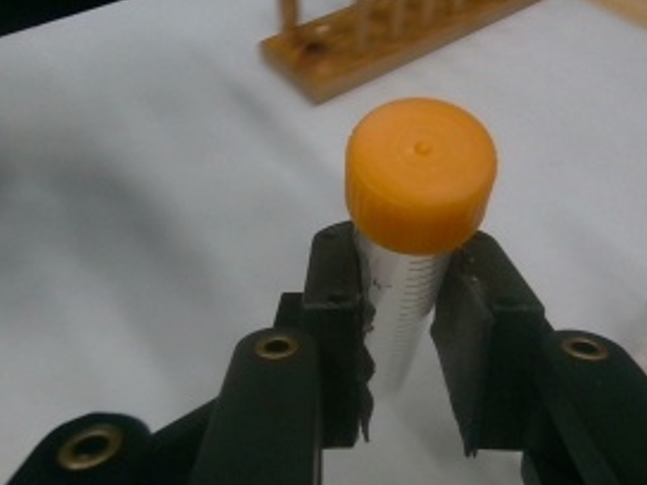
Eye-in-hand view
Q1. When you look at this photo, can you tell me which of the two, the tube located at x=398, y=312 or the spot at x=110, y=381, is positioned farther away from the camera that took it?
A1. The spot at x=110, y=381

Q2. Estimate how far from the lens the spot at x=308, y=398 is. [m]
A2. 0.061 meters

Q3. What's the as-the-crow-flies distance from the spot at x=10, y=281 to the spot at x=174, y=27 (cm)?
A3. 23.7 centimeters

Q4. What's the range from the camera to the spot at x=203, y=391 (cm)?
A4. 22.4 centimeters

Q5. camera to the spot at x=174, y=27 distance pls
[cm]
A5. 40.4 centimeters

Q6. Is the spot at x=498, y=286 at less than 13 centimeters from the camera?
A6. Yes

